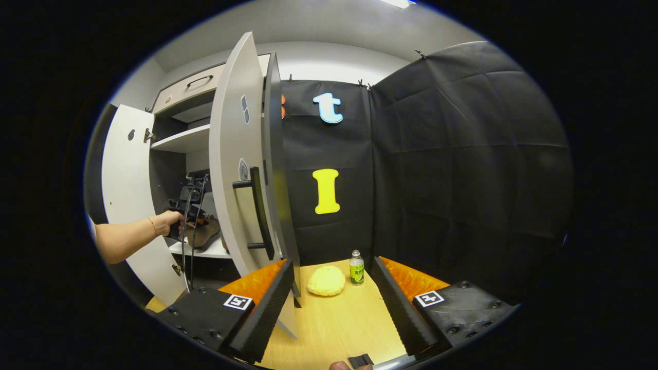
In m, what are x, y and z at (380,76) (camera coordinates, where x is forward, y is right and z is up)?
(1.166, 0.480, 1.215)

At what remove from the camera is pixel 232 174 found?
7.64 inches

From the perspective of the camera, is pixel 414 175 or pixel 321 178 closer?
pixel 414 175

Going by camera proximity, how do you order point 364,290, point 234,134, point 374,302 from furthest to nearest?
1. point 364,290
2. point 374,302
3. point 234,134

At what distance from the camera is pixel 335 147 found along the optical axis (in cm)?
109.4

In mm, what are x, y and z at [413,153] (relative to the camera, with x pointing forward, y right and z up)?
(815, 464, 222)

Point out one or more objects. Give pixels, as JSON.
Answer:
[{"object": "black cable", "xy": [186, 231]}]

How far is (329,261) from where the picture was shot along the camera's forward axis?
1.150 meters

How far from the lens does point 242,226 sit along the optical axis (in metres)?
0.206

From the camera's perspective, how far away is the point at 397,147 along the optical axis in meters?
0.930

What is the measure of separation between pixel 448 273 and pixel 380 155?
0.953 m

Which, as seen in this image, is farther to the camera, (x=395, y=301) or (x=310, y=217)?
(x=310, y=217)

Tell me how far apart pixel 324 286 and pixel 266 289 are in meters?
0.647

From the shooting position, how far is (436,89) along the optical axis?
55.8 centimetres

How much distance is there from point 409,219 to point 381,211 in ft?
0.892

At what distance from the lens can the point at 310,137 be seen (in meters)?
1.042

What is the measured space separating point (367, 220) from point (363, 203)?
0.511ft

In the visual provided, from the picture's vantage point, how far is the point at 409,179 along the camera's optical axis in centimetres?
86.7
